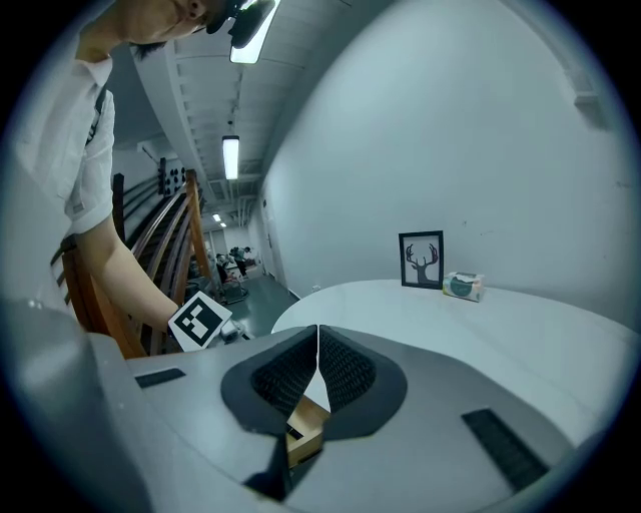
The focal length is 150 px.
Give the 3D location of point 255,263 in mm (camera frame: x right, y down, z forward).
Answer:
(-1959, 301, 4416)

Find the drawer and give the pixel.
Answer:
(300, 424)

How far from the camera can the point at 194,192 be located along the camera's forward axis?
1.846 metres

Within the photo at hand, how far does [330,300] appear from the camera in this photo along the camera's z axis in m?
0.559

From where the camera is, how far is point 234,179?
263.4 centimetres

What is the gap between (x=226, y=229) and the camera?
4.243 meters

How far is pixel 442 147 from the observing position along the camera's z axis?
1.275 ft

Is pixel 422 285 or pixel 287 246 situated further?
pixel 287 246

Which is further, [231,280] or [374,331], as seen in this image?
[231,280]

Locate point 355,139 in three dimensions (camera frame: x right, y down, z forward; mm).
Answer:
(194, -633, 723)

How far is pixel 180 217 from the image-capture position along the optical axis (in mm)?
1509

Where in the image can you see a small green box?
[463, 285]

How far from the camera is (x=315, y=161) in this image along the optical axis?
110.4 cm

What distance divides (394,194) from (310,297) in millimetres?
580

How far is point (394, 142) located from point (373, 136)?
13.6cm

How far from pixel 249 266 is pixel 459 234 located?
4667 millimetres

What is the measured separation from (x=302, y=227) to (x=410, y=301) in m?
1.313

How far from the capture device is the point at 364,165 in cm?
72.4

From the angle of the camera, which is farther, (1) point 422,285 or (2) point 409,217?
(2) point 409,217
